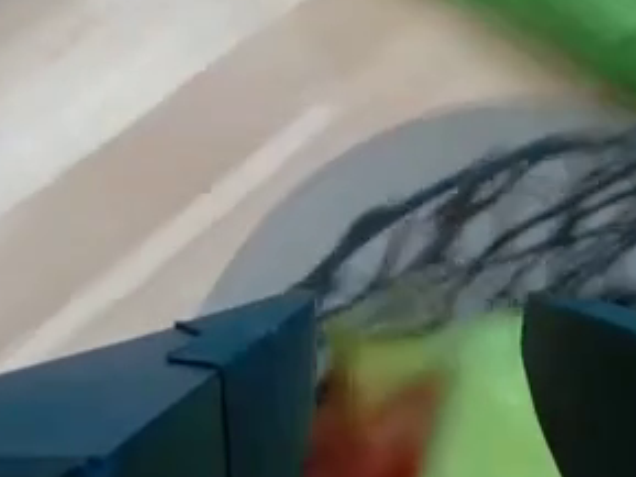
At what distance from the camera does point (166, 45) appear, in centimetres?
~33.9 centimetres.
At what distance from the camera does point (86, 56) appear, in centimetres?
~33.1 centimetres.
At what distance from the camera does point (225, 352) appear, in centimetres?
~6.9 centimetres.
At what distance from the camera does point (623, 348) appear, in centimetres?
~7.9 centimetres.
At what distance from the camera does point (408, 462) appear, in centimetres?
~20.6 centimetres.
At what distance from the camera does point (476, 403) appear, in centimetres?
~22.1 centimetres.
